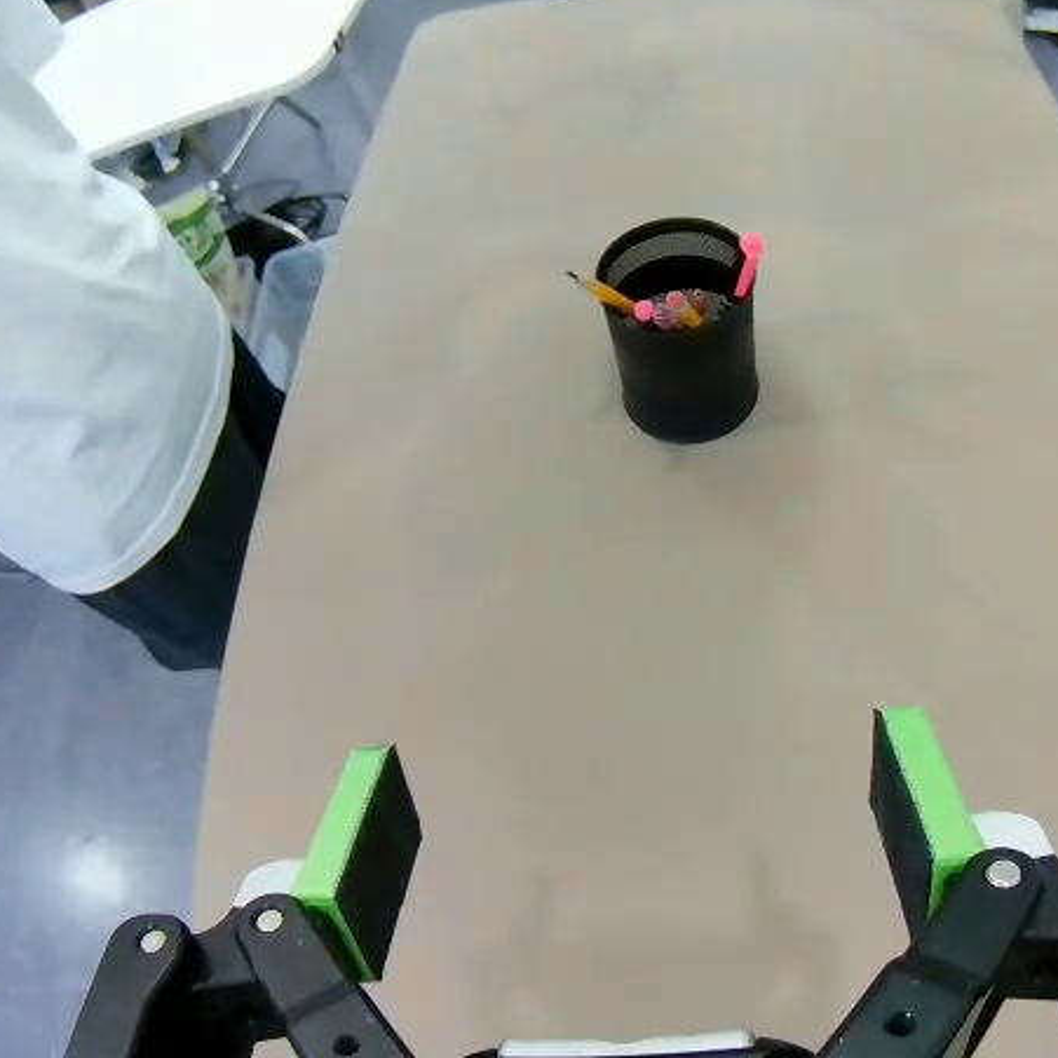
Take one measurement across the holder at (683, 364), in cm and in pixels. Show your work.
Physical size ~ 12.5 cm
Edges: (662, 222), (708, 440)
Size in the image = sqrt((708 - 662)**2 + (440 - 222)**2) = 223 px
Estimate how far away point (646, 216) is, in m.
0.589
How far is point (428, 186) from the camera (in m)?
0.646
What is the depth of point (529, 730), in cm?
42.3
